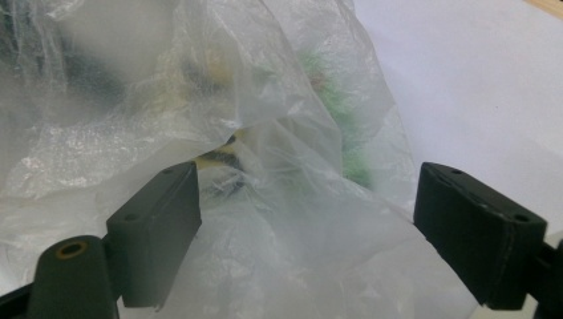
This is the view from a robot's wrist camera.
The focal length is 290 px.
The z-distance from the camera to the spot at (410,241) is 17.9 centimeters.
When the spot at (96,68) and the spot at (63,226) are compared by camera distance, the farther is the spot at (96,68).
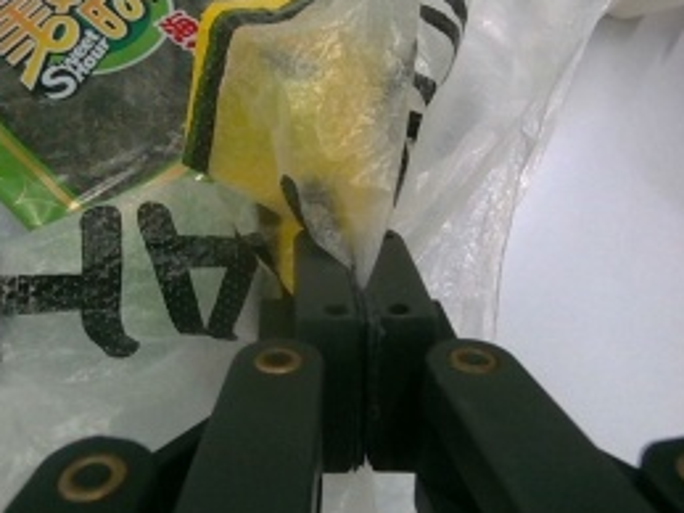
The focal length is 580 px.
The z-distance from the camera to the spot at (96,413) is 9.6 centimeters.
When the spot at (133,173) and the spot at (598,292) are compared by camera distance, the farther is the spot at (598,292).
